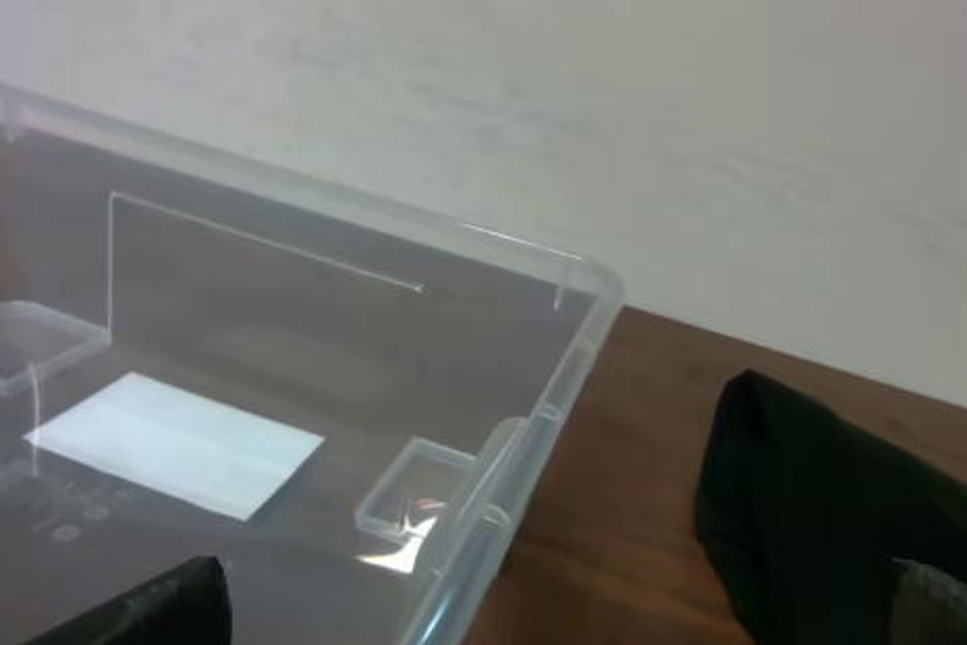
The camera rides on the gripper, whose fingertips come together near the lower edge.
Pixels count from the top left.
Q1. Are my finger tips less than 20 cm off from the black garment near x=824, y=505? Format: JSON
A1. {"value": false}

